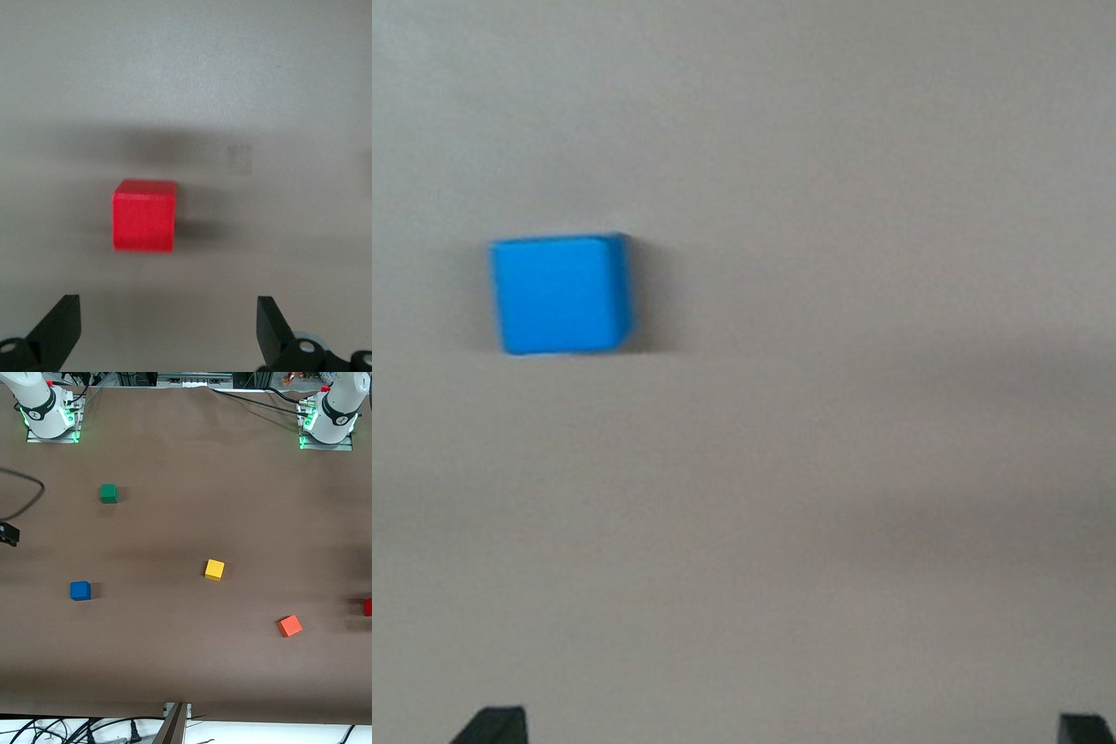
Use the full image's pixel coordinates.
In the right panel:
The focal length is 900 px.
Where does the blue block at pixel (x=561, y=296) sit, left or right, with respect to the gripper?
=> Left.
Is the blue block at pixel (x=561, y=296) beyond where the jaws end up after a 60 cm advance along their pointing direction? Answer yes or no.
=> No.
